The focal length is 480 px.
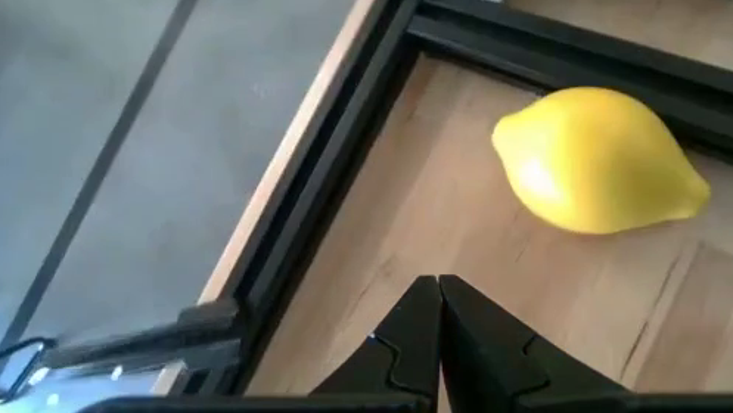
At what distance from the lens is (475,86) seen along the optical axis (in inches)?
7.21

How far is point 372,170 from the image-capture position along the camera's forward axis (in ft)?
0.64

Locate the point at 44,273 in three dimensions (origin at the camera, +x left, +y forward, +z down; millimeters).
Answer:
(978, 1509, 205)

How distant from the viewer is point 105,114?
60.35 inches

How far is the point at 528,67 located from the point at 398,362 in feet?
0.41

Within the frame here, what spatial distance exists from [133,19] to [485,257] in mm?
1716

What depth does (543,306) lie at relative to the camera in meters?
0.16

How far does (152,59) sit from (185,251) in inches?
24.45

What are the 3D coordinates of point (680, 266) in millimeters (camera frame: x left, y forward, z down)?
(-99, 142, 19)

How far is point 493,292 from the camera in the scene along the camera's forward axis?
16.5cm

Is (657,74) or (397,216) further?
(397,216)

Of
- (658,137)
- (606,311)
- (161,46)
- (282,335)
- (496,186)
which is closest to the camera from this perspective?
(658,137)

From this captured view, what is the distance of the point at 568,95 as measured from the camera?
0.13 metres

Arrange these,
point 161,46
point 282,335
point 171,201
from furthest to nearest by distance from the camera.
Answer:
1. point 161,46
2. point 171,201
3. point 282,335

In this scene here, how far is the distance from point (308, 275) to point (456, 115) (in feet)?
0.29

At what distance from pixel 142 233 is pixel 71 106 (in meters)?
0.57

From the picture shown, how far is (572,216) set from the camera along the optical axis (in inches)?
5.33

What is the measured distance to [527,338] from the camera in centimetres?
7.1

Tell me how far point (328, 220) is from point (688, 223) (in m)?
0.13

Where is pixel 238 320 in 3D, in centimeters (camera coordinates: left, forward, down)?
(4.7, 18.0, 4.2)

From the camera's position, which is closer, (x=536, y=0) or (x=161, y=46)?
(x=536, y=0)

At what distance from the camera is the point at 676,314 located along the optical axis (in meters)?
0.14
